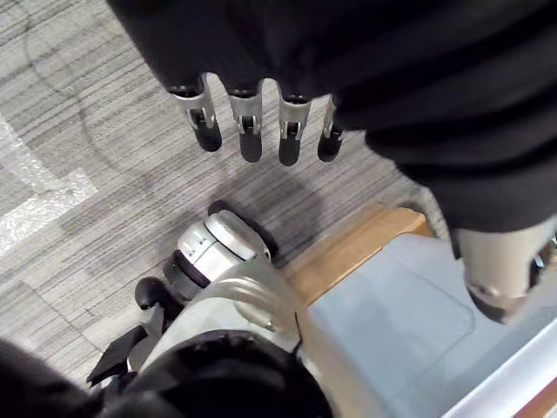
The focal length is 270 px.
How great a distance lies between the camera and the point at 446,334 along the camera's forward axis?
300 mm

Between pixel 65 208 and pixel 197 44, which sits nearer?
pixel 197 44

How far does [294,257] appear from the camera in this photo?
25.72 inches

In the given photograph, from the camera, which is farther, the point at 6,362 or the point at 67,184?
the point at 67,184

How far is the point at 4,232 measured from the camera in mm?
541

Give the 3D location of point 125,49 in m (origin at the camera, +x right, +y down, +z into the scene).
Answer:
(-0.306, -0.339, 0.526)

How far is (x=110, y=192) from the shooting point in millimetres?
563

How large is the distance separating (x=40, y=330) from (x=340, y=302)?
25.39 inches

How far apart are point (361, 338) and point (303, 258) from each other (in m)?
0.286

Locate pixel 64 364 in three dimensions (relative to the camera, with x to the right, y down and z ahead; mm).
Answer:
(-495, 316, 613)

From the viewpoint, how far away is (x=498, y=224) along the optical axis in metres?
0.064

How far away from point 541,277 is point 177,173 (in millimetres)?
590

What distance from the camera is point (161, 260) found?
0.605 meters

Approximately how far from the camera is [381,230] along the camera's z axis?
564 mm

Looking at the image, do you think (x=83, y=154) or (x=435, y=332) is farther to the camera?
(x=83, y=154)

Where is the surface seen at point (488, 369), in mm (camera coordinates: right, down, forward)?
(186, 132, 247)

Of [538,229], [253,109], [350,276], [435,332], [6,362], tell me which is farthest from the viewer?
[350,276]

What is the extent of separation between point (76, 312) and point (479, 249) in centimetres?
74.8

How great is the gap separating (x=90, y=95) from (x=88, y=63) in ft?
0.192

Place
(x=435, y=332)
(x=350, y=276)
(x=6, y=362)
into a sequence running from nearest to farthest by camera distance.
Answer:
1. (x=6, y=362)
2. (x=435, y=332)
3. (x=350, y=276)

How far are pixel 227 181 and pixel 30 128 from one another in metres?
0.382

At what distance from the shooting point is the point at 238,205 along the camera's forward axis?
60.8 cm

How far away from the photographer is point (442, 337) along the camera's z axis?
300mm
